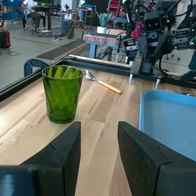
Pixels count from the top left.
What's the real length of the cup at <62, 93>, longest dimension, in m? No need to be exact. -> approx. 0.14 m
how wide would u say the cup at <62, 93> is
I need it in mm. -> approx. 74 mm
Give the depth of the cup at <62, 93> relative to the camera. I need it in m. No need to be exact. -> approx. 0.37 m
